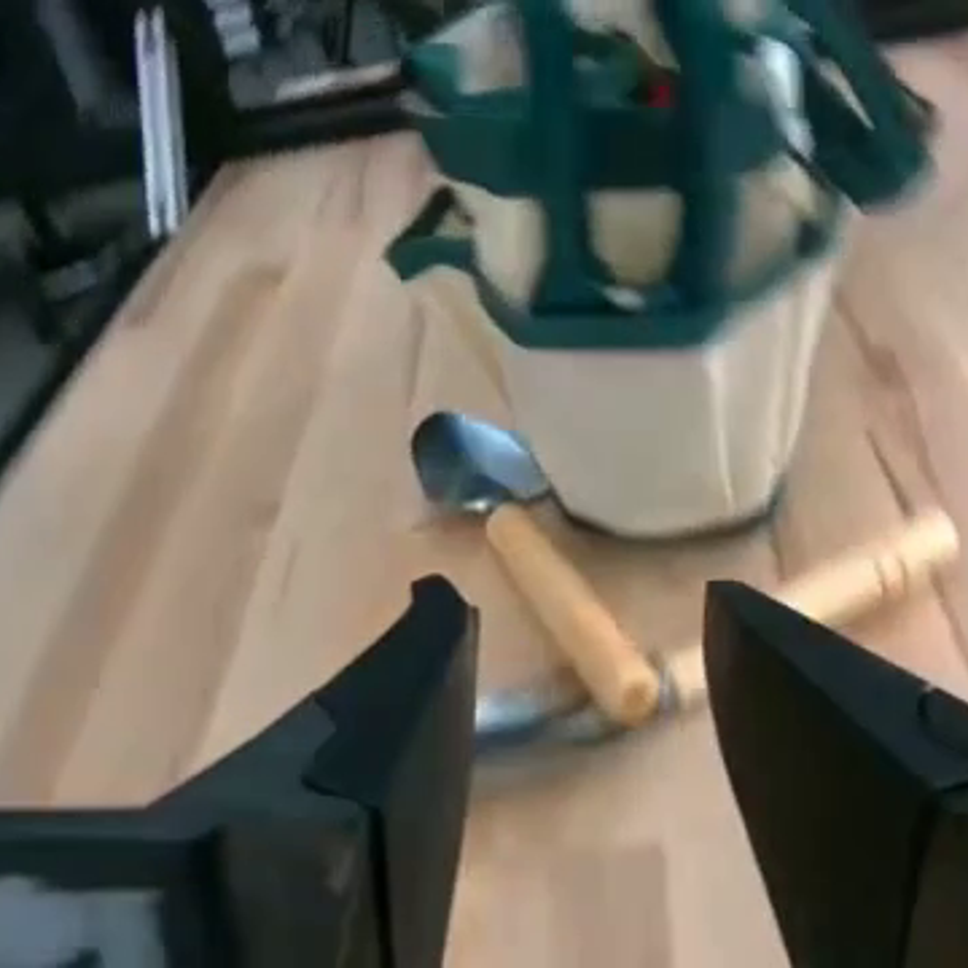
(1) If motion from the trowel at (528, 555)'s position to the fork at (872, 574)'s position continued one more equal step, would it end up to the right or left of the fork at (872, 574)?
Solution: right
(2) If I put my fingers on the right side of the trowel at (528, 555), from the camera's view, are they between the trowel at (528, 555) and the fork at (872, 574)?
Solution: yes
